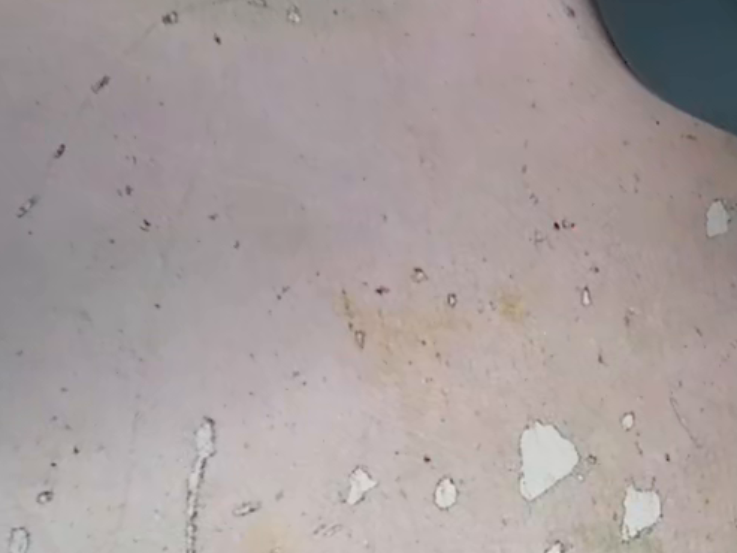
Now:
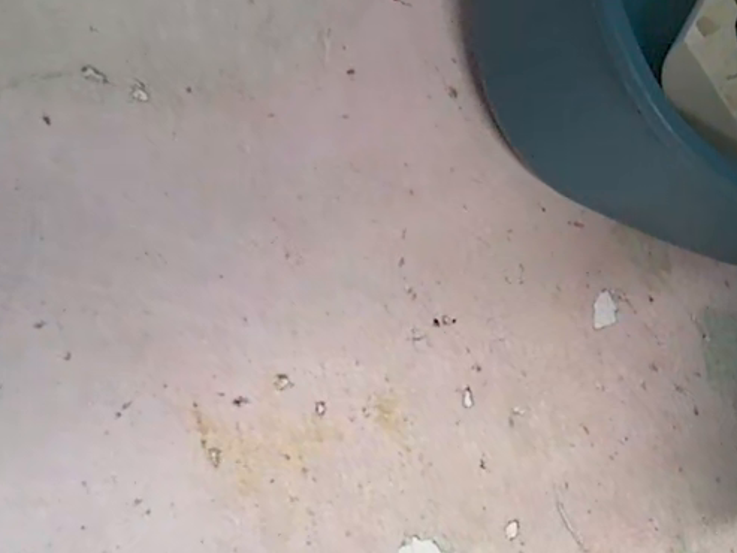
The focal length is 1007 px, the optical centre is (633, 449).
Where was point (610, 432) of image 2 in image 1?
[722, 336]
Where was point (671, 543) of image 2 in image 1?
out of view
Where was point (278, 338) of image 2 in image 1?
[415, 236]
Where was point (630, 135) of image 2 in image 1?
out of view
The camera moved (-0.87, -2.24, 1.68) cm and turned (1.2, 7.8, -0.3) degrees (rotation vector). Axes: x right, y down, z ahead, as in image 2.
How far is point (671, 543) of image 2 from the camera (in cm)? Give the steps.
In image 1: out of view, so can't triangulate
Depth ≈ 32.5 cm
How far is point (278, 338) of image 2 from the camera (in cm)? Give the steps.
In image 1: (415, 236)
Lens distortion: small, but non-square pixels can throw off triangulation
Depth ≈ 23.5 cm
